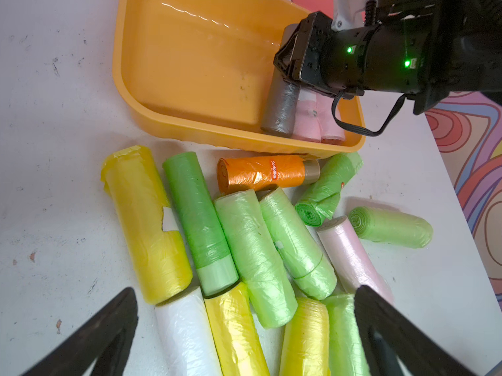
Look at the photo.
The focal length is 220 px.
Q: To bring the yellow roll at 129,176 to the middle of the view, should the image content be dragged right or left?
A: right
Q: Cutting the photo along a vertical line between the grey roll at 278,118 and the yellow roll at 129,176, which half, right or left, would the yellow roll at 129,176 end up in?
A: left
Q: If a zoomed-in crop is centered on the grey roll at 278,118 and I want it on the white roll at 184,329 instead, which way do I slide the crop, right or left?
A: left
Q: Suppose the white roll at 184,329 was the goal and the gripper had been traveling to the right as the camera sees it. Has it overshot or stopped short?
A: overshot
